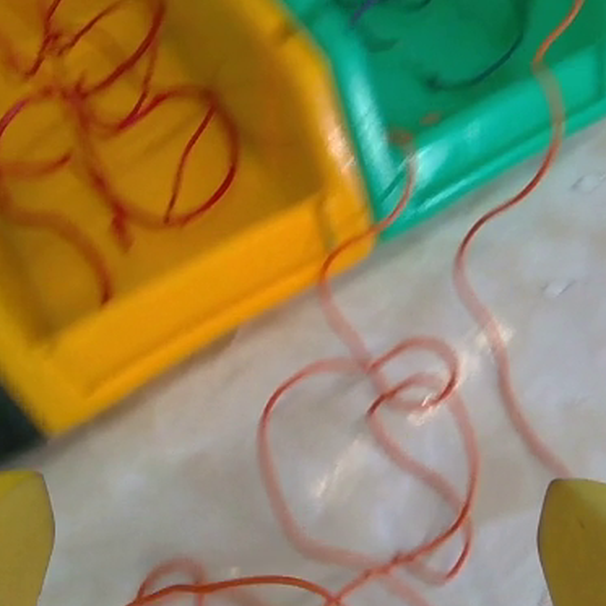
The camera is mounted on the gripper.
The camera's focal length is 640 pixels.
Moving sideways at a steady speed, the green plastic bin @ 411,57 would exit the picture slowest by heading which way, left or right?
Left.

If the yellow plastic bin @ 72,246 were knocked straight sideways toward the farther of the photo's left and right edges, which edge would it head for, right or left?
Right.

